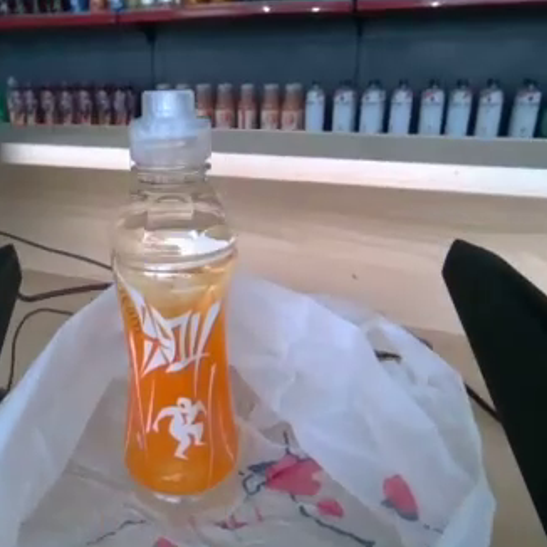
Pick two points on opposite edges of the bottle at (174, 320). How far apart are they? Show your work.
True size: about 22.4 cm
Edge pixels: (170, 94), (178, 500)
Apparent size = sqrt((178 - 170)^2 + (500 - 94)^2) = 406 px
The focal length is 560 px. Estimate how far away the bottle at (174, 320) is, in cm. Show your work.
Distance = focal length * true size / apparent size = 560 * 22.4 / 406 = 30.9 cm
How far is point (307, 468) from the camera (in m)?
0.358
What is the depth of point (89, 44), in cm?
202.5
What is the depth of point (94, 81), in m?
2.069
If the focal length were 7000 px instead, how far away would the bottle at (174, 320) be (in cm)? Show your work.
Distance = focal length * true size / apparent size = 7000 * 22.4 / 406 = 386.2 cm
